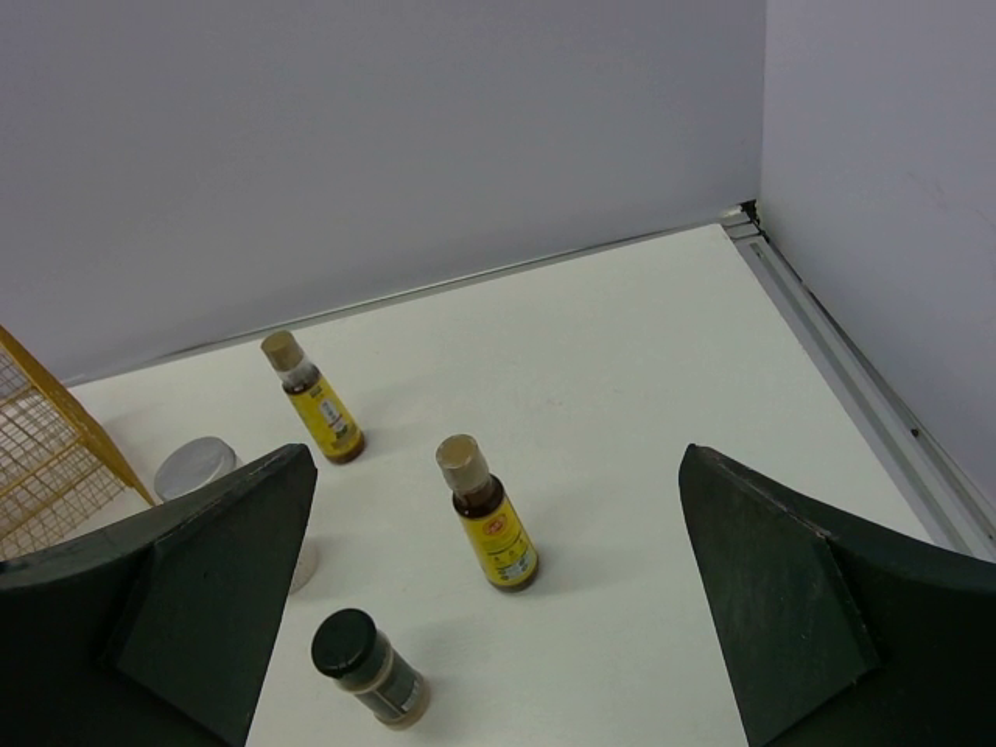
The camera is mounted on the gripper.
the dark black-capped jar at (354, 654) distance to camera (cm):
35
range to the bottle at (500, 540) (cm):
42
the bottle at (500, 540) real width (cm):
3
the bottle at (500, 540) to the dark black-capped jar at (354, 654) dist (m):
0.12
